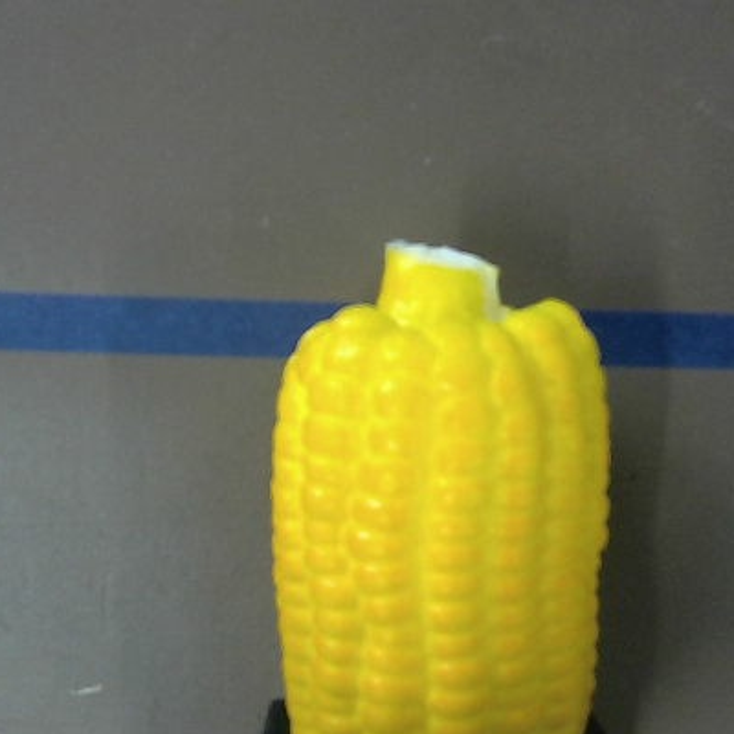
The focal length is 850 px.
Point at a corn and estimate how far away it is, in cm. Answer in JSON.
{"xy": [439, 487], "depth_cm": 11.0}
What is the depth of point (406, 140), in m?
0.148
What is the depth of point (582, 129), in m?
0.149
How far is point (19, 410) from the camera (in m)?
0.154
